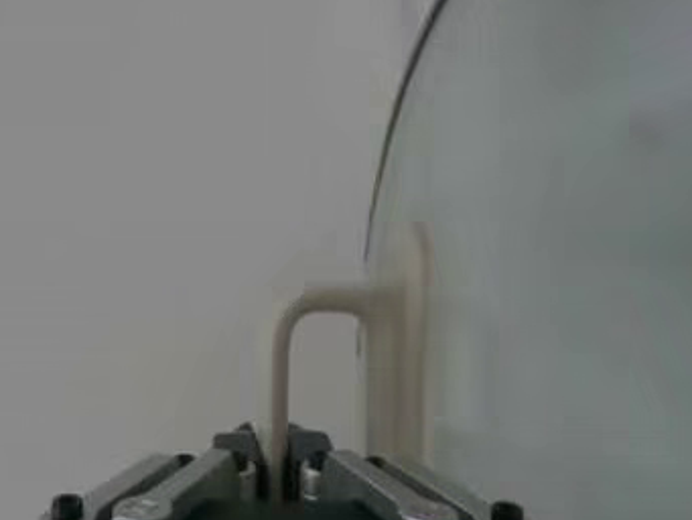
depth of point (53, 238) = 499 mm.
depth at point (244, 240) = 537 mm.
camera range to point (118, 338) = 520 mm.
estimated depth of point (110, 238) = 510 mm.
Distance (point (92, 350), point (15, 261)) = 94 mm.
